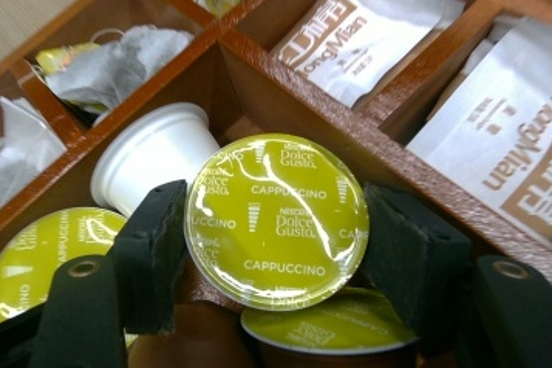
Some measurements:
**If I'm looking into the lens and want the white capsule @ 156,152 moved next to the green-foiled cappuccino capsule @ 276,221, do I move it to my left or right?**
Left.

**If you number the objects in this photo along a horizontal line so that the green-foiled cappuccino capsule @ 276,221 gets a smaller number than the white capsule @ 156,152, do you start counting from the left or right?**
Right.

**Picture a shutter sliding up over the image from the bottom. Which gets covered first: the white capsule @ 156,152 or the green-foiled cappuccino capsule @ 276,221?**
The green-foiled cappuccino capsule.

